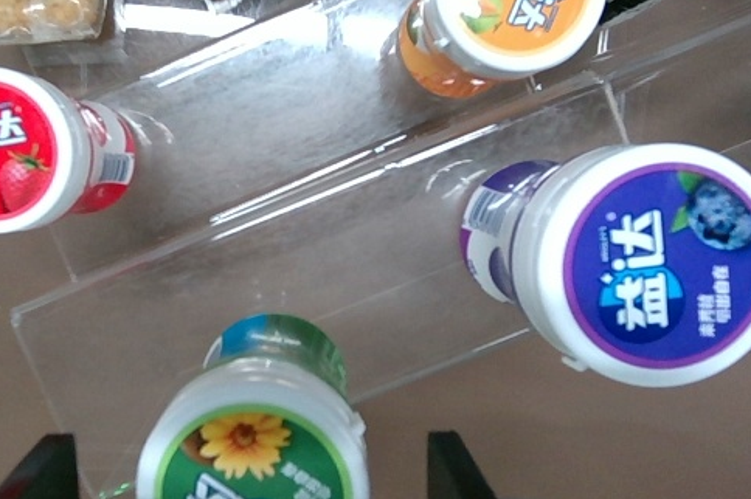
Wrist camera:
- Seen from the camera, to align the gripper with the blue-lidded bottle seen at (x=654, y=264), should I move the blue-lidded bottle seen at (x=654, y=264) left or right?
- left
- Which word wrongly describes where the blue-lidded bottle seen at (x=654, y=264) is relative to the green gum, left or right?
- left
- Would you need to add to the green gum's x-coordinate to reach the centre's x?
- yes
